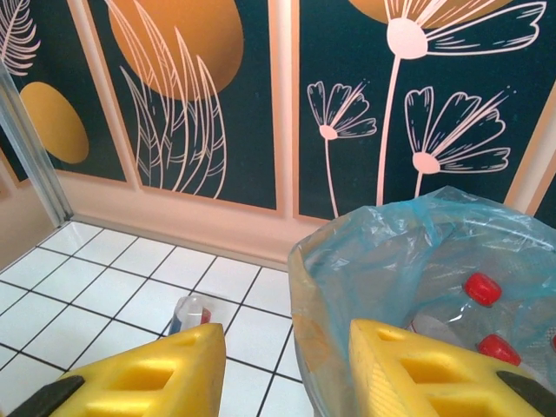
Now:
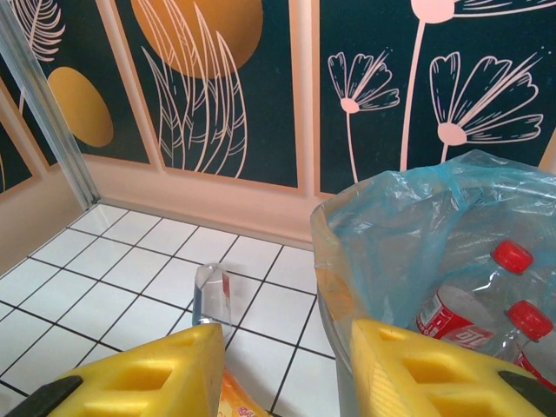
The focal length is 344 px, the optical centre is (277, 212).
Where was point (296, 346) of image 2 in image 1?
[273, 372]
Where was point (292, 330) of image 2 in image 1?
[269, 356]
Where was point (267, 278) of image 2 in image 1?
[244, 301]
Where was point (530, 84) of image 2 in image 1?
[498, 120]
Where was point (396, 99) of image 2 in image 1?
[373, 128]
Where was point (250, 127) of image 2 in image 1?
[229, 149]
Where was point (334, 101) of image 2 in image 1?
[312, 127]
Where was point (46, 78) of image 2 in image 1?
[18, 93]
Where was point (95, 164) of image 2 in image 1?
[69, 180]
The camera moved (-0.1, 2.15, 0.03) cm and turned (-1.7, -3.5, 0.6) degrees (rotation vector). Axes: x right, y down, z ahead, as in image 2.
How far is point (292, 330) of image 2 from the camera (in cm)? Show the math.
In image 1: (269, 356)
Lens distortion: small
With the camera's turn undone = (269, 356) rotated by (1.7, 3.5, -0.6) degrees = (291, 344)
Disparity in y = 344 - 330 = 14 px
Pixels from centre = 344 - 212 = 132 px
Depth = (focal length · move down - pixels from centre · move ahead) / disparity = (344 · 2.15 - 132 · 0.03) / 14 = (739.6 - 3.96) / 14 = 735.64 / 14 = 52.5 cm
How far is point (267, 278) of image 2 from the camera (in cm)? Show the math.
In image 1: (244, 301)
Lens distortion: small
With the camera's turn undone = (244, 301) rotated by (1.7, 3.5, -0.6) degrees = (266, 290)
Disparity in y = 290 - 278 = 12 px
Pixels from centre = 290 - 212 = 78 px
Depth = (focal length · move down - pixels from centre · move ahead) / disparity = (344 · 2.15 - 78 · 0.03) / 12 = (739.6 - 2.34) / 12 = 737.26 / 12 = 61.4 cm
